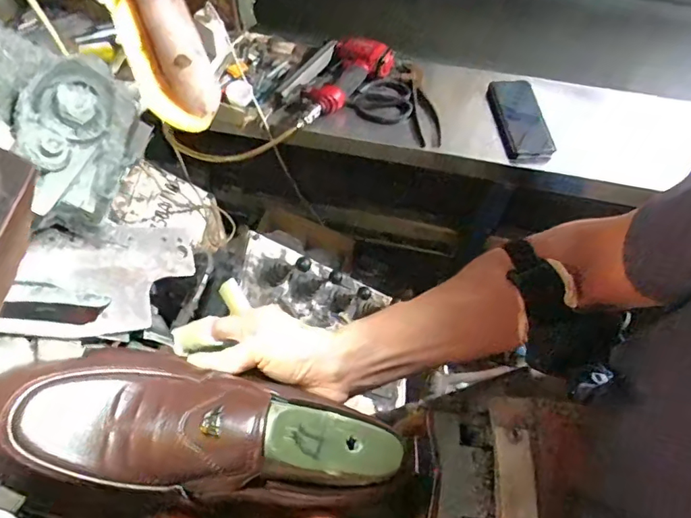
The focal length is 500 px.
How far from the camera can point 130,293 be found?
40.9 cm

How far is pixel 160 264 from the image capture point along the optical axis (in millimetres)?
440

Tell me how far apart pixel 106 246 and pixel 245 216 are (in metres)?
1.151

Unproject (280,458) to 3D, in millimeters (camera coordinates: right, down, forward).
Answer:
(-41, 126, 318)

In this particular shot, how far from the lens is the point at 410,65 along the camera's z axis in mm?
1016

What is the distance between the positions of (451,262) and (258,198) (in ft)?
2.144

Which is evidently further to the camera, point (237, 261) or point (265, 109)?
point (265, 109)

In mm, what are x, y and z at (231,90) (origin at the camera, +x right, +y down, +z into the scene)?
(-215, -318, 949)

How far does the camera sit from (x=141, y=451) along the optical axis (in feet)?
1.043

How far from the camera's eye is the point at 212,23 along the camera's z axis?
3.026 ft

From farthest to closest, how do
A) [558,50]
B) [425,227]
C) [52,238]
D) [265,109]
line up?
[425,227], [558,50], [265,109], [52,238]

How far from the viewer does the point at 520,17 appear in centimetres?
124.6

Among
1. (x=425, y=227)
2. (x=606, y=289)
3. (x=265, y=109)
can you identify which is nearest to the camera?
(x=606, y=289)

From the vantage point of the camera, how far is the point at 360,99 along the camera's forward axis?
95.8 centimetres

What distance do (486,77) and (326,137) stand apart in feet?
1.115

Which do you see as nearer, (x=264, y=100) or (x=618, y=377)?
(x=618, y=377)

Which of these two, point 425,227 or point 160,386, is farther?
point 425,227

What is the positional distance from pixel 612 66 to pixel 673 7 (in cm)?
16.3

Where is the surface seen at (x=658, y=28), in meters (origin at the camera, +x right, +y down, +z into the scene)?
(0.712, -0.524, 1.143)

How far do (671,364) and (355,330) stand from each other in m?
0.273

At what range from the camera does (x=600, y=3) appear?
1171 mm

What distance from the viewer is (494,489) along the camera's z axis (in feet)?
1.349

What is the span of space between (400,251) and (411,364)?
1235 millimetres
